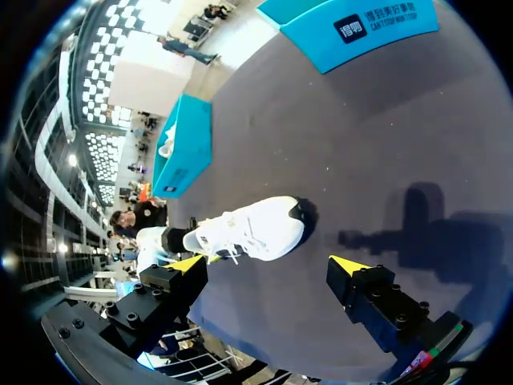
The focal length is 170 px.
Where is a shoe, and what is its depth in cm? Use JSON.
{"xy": [262, 230], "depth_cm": 25.7}
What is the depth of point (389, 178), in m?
0.192
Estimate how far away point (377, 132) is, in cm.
20.4
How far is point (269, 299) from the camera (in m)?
0.318
